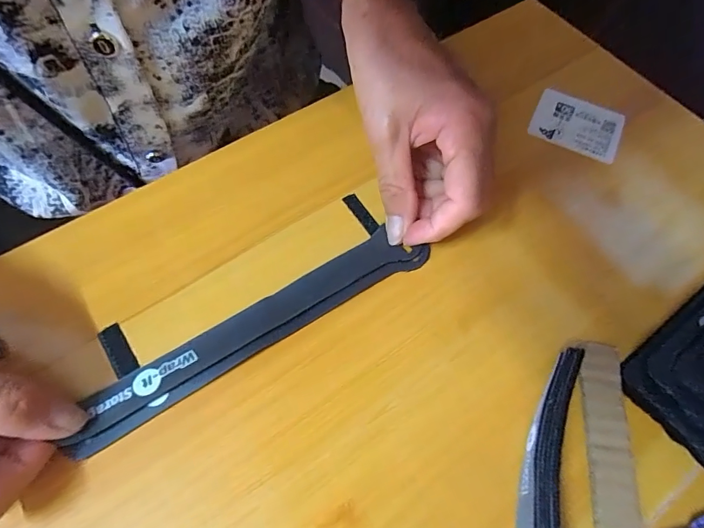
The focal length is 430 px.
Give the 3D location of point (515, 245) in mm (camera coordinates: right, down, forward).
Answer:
(97, -11, 246)

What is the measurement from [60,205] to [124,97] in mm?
107

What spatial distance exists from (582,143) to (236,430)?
0.28 meters

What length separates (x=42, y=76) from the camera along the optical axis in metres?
0.21

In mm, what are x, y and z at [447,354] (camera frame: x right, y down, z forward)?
(50, 46, 217)

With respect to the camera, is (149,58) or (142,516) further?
(149,58)

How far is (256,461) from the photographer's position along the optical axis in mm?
200

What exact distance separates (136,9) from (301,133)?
0.358 feet

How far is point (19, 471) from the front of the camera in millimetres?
183

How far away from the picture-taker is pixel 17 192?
298 mm

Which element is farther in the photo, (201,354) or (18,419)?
(201,354)

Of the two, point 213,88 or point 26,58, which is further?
point 213,88

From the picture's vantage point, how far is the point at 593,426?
199mm

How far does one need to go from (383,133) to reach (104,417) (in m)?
0.19

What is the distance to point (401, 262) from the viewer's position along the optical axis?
24.2 centimetres

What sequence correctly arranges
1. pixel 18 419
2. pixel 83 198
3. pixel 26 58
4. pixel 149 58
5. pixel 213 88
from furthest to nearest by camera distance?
pixel 83 198 > pixel 213 88 > pixel 149 58 > pixel 26 58 > pixel 18 419

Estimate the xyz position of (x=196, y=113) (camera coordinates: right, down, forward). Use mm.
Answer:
(-93, -91, 267)

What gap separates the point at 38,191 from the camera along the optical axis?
0.975ft

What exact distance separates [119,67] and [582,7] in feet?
1.44

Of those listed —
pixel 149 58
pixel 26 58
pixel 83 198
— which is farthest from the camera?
pixel 83 198

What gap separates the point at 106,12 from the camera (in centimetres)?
20.4

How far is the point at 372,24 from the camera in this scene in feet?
0.69

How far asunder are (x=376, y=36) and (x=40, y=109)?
18.0 cm
